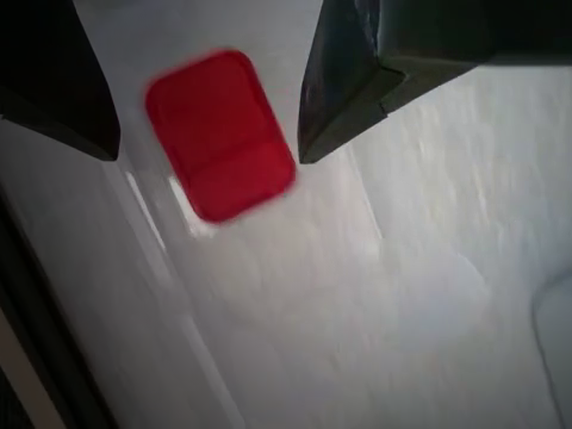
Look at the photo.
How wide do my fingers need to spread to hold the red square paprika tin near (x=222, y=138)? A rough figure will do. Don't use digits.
Five centimetres.

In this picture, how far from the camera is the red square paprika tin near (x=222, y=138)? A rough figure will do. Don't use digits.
Fifteen centimetres.

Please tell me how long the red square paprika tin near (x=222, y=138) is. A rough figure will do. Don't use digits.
Six centimetres.

